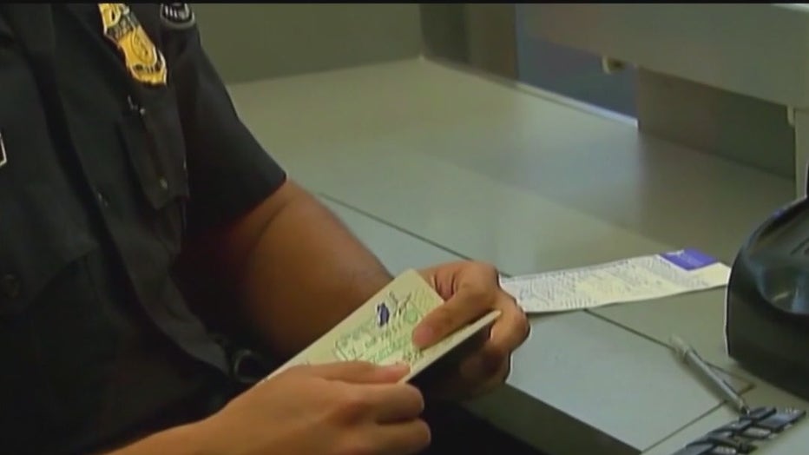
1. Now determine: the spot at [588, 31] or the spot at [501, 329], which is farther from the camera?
The spot at [588, 31] is farther.
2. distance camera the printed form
I'd say 1.59 metres.
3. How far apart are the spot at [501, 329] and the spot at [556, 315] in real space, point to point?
approx 0.11 metres
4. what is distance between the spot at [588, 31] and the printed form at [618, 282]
About 0.35 metres apart.
